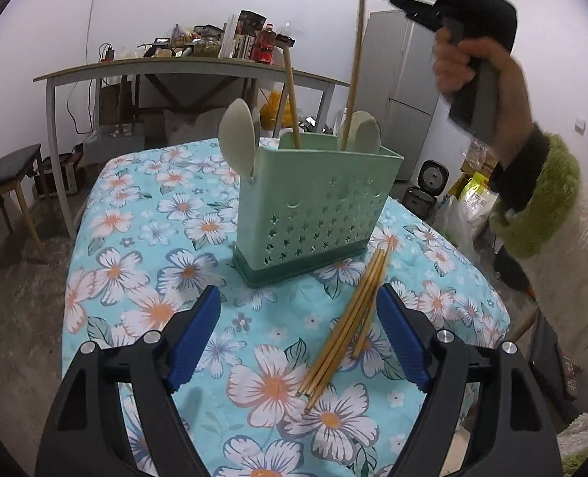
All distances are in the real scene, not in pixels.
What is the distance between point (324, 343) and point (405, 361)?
0.425ft

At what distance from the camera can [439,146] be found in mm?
1885

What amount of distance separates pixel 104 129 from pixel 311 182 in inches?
46.75

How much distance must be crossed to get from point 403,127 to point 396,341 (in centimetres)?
214.8

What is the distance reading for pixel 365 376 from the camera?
0.178 metres

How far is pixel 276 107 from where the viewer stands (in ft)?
5.380

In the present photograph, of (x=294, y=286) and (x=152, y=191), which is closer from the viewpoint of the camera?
(x=294, y=286)

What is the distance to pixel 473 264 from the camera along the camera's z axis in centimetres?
110.9

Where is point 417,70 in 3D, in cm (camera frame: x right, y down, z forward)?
(99.6, -135.5, 145.6)

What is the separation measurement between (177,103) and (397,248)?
169.1cm

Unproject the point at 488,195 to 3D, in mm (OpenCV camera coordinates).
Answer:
(1282, -268, 1231)

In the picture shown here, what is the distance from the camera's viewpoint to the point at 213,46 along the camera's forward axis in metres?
0.783

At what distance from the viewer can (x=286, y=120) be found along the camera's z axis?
168.1 centimetres

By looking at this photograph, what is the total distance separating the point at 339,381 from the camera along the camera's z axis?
0.563ft

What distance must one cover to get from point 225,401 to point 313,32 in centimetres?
239.5

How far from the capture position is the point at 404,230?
394 mm

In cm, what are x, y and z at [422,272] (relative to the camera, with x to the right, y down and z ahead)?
(18.0, 5.0, 31.0)

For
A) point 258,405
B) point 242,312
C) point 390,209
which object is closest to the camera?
point 258,405

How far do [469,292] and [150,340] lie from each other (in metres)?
0.383

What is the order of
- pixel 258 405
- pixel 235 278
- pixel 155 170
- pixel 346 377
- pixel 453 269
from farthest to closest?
pixel 155 170 > pixel 453 269 > pixel 235 278 > pixel 346 377 > pixel 258 405

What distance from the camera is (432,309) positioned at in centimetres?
25.6

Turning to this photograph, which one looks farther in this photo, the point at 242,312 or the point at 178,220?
the point at 178,220
